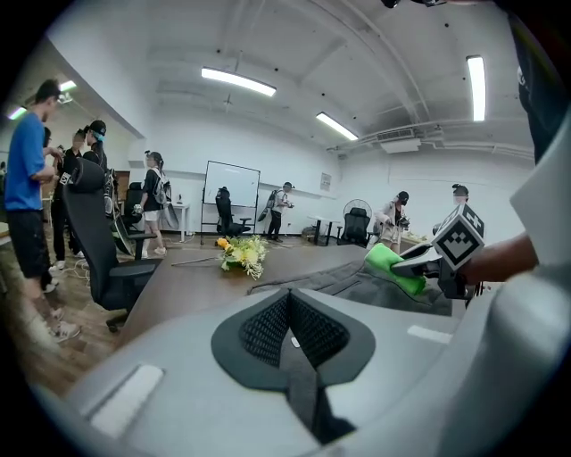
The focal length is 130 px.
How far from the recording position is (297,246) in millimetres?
3287

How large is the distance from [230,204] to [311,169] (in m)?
2.841

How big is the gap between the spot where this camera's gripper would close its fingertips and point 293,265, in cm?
44.2

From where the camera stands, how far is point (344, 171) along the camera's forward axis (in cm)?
433.4

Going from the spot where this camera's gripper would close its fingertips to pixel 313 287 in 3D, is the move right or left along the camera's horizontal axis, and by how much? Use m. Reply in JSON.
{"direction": "right", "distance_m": 0.055}

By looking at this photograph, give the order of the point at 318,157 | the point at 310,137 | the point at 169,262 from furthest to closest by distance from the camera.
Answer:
the point at 318,157, the point at 310,137, the point at 169,262

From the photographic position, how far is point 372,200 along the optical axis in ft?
11.565

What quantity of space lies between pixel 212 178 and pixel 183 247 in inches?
58.20

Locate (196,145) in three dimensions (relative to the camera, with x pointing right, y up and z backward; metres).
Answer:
(-2.004, 1.744, -2.398)

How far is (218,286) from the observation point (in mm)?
322

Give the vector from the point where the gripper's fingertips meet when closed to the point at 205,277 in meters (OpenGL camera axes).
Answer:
(-0.251, -0.104, -0.241)

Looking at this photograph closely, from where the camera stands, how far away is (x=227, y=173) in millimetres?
2658

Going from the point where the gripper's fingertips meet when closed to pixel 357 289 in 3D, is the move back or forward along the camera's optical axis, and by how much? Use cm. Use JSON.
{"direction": "forward", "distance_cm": 18.1}

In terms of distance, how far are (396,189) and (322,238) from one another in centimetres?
261.1

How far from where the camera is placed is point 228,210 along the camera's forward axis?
84.11 inches

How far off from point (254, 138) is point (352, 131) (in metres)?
2.621

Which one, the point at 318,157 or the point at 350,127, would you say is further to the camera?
the point at 318,157

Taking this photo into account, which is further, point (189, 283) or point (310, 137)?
point (310, 137)

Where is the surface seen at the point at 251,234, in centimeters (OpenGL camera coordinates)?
(-93.2, -25.5, -339.9)

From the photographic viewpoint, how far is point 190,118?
2.142 m

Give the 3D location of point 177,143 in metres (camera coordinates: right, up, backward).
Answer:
(-2.374, 1.769, -2.175)

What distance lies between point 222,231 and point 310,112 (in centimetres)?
324.3

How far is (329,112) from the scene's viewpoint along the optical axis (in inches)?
99.03

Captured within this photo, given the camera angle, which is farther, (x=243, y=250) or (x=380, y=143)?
(x=380, y=143)

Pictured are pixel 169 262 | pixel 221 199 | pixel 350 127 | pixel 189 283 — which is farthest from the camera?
pixel 350 127

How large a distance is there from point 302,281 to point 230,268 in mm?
260

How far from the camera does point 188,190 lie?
2587 millimetres
